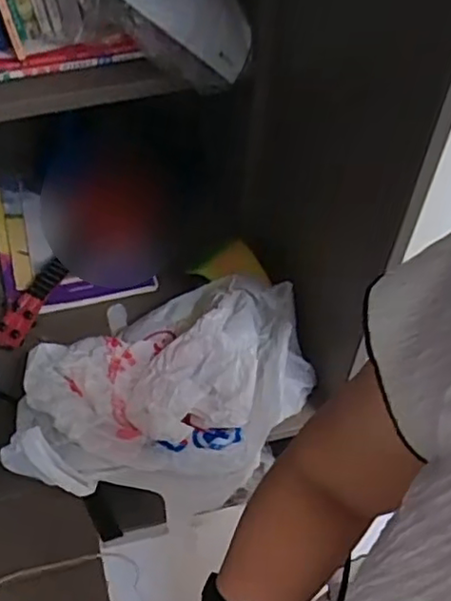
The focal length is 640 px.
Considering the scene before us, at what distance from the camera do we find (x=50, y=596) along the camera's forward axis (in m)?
0.623

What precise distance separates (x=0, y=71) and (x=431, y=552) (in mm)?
693

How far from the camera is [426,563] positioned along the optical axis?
0.258 m

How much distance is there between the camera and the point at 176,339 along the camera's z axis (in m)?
0.799

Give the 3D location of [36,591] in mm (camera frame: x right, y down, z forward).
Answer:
(-200, 308, 623)

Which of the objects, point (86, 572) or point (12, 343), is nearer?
point (86, 572)

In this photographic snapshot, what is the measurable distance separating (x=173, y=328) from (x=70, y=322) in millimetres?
170

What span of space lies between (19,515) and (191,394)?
0.244 m

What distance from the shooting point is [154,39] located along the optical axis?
0.731m

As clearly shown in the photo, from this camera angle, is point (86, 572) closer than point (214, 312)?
Yes

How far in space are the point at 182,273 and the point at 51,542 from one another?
0.704 meters

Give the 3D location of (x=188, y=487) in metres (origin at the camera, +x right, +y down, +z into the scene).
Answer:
(-0.042, 0.214, 0.703)

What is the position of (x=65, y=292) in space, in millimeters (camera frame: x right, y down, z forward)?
(-233, -9, 909)

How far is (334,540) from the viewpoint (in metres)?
0.453

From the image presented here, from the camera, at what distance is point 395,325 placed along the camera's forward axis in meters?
0.332

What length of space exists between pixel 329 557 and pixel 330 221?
351mm

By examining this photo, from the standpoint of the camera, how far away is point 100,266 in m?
1.213

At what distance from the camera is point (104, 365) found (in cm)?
78.6

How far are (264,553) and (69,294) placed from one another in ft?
1.834

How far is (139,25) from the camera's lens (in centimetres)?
71.4
